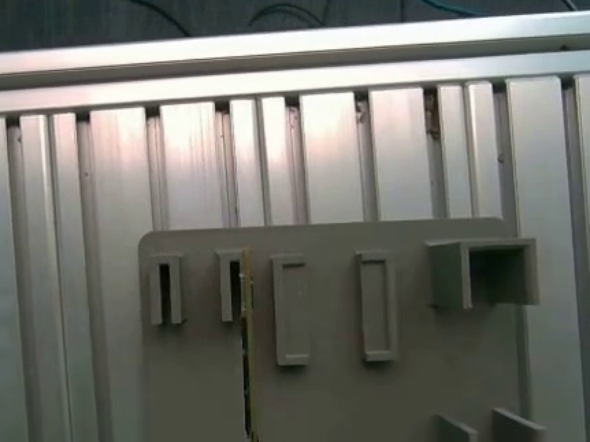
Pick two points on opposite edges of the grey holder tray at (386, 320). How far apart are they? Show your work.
Physical size ≈ 20.5 cm
Opposite edges: (147, 391), (516, 375)
Size in the image = √((516 - 147)² + (391 - 375)²) = 369 px
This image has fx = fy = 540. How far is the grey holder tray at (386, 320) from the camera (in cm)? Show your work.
Distance = focal length × physical size / size in the image = 540 × 20.5 / 369 = 30.0 cm
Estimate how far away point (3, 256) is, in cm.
30.7
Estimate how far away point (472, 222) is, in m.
0.301
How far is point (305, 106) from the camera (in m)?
0.308
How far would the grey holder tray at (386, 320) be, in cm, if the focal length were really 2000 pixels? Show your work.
Distance = focal length × physical size / size in the image = 2000 × 20.5 / 369 = 111.1 cm
